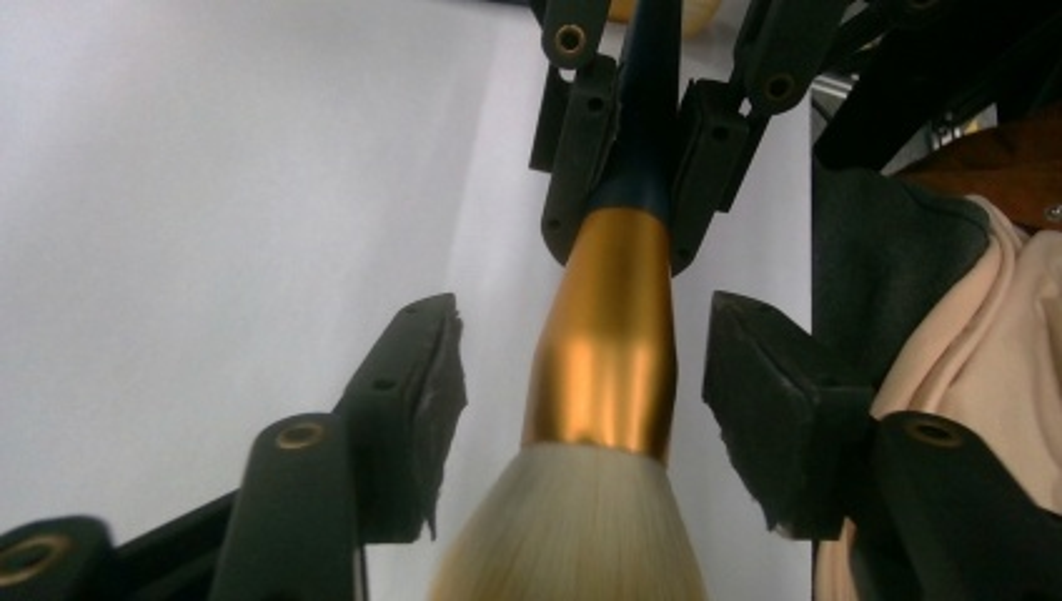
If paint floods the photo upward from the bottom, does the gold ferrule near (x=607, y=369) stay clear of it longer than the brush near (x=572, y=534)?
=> yes
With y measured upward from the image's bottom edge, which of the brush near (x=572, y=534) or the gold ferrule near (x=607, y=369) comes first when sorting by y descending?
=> the gold ferrule
